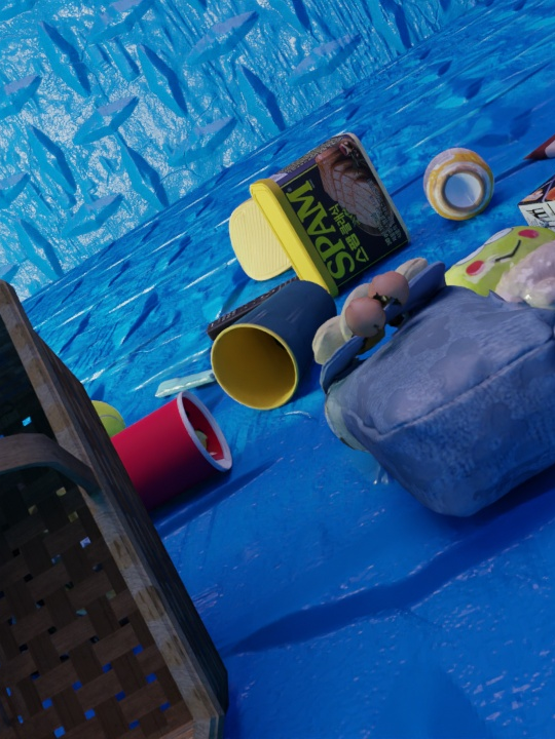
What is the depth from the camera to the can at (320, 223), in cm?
95.2
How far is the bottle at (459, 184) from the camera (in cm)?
92.5
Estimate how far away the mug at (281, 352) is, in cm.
81.0
